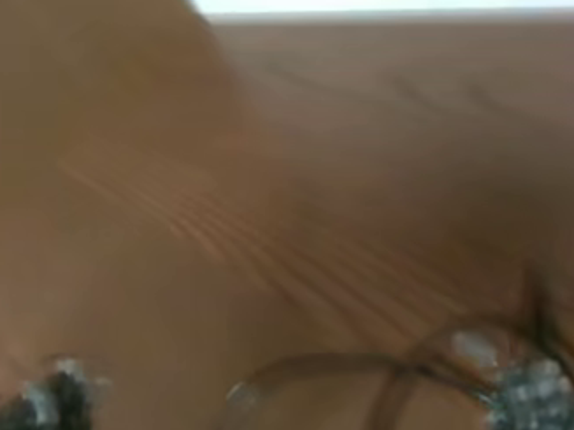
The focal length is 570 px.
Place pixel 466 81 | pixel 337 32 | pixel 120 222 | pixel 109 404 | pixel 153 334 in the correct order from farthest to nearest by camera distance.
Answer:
pixel 337 32
pixel 120 222
pixel 466 81
pixel 153 334
pixel 109 404

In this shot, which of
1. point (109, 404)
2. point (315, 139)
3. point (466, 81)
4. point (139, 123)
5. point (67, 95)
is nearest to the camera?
point (109, 404)

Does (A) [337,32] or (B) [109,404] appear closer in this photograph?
(B) [109,404]

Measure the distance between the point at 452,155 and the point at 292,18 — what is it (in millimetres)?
432

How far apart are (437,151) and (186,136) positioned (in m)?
0.35

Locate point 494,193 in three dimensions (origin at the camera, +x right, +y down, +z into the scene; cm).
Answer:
(14.5, -1.5, 40.2)

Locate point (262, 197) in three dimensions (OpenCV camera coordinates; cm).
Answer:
(-2.3, -1.6, 53.5)

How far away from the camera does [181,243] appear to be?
544 millimetres

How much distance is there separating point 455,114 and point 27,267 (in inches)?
19.86

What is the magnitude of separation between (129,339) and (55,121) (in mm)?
503

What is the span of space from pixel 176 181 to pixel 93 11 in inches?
15.42

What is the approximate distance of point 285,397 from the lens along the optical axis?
0.37m

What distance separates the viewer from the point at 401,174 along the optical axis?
1.522ft

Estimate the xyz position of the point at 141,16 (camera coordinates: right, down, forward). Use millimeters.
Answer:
(-233, -317, 905)

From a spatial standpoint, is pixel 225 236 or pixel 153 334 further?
pixel 225 236

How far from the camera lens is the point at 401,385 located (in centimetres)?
33.5

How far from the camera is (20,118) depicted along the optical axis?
2.724 ft

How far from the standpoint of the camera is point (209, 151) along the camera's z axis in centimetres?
64.5

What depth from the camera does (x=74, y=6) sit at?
839mm

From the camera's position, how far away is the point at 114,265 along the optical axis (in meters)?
0.57

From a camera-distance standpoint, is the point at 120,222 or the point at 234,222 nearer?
the point at 234,222

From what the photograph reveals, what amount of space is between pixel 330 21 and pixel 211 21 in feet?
0.99

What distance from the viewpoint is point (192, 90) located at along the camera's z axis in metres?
0.79
